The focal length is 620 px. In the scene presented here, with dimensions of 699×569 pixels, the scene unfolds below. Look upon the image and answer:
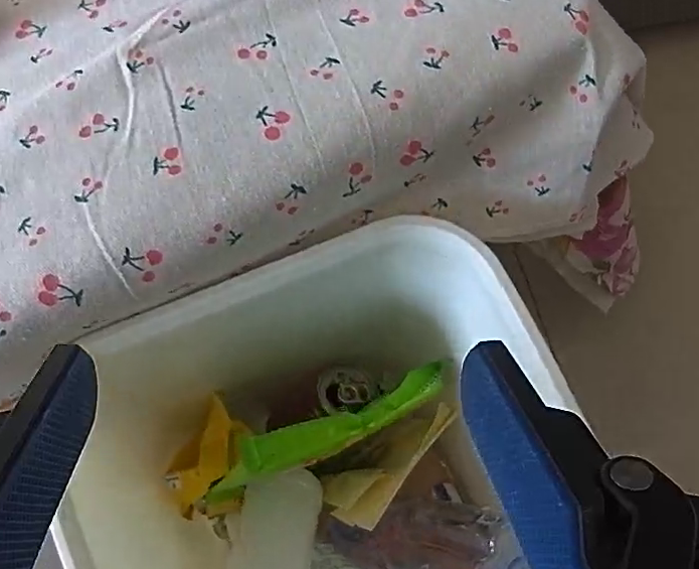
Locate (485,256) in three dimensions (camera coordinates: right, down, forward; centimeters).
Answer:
(6.2, -1.2, 27.7)

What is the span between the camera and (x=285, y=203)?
23.6 cm

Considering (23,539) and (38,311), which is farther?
(38,311)

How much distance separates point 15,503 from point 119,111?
20.6cm

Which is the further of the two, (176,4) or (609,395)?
(609,395)

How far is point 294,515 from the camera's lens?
1.147 feet

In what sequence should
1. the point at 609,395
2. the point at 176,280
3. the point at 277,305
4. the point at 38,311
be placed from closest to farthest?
the point at 38,311 → the point at 176,280 → the point at 277,305 → the point at 609,395

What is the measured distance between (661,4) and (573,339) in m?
0.380

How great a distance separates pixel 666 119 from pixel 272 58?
542 mm

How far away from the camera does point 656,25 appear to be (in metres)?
0.662

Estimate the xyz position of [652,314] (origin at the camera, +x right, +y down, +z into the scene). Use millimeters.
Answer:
(289, 37, 543)

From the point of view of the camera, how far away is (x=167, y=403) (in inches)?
13.38

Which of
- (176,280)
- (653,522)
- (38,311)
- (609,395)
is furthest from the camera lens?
(609,395)

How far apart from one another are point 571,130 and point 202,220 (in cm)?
17.7

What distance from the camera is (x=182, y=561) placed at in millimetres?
338

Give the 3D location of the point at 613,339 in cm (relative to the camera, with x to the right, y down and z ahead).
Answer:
(24.2, 5.7, 53.4)

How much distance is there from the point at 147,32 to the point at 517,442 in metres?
0.234

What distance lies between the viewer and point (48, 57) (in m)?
0.251

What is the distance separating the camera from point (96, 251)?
219mm

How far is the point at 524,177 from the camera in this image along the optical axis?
295 mm

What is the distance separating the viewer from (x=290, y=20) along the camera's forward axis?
0.847ft

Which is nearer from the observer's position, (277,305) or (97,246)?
(97,246)

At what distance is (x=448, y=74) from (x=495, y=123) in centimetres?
3.8
